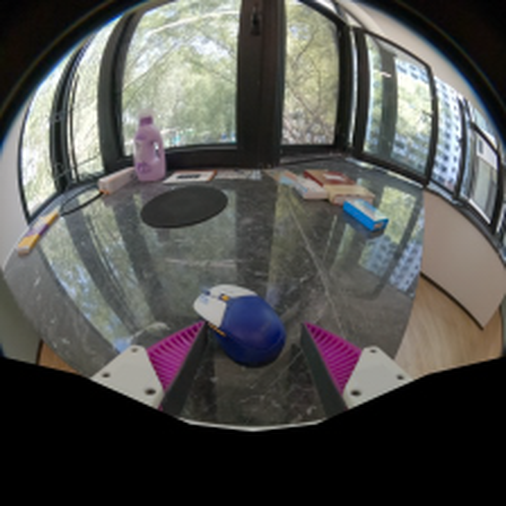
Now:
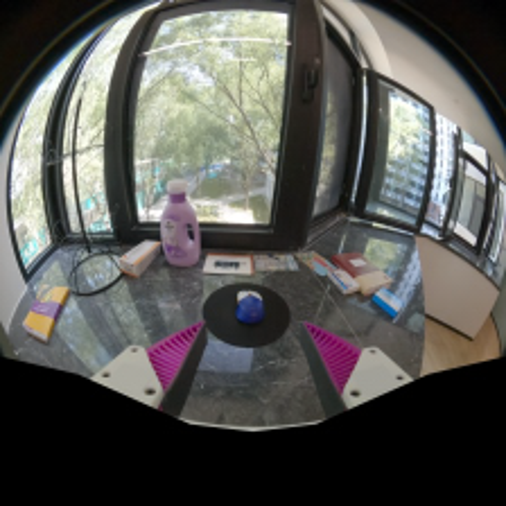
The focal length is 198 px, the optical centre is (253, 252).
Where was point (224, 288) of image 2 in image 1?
[176, 189]
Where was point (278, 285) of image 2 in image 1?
[229, 187]
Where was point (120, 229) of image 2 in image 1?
[108, 163]
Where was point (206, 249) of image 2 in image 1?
[175, 169]
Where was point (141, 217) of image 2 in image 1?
[125, 151]
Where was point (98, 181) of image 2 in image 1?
[93, 130]
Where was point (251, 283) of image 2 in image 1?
[203, 185]
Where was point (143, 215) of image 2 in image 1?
[128, 150]
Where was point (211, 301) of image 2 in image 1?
[157, 198]
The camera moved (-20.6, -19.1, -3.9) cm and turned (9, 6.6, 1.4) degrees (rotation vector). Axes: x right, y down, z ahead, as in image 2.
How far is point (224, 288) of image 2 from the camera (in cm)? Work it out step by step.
In image 1: (176, 189)
Lens distortion: too large to triangulate
Estimated depth ≈ 55.1 cm
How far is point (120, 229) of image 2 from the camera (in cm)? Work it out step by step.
In image 1: (108, 163)
Lens distortion: too large to triangulate
Estimated depth ≈ 64.4 cm
